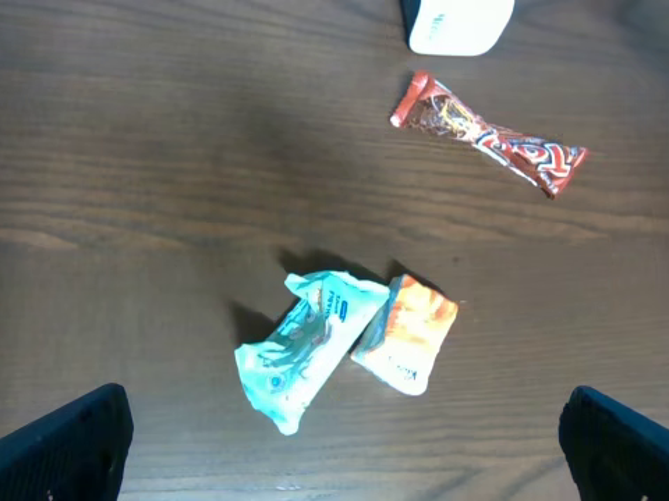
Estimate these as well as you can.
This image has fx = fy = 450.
In camera coordinates, point [131, 273] has a depth of 32.8 cm.
The distance between the lens and point [227, 49] is 39.2 cm.
Point [131, 273] lies at a distance from point [587, 309] of about 37.7 cm.
By my estimate, point [135, 52] is 37.5 cm from the camera.
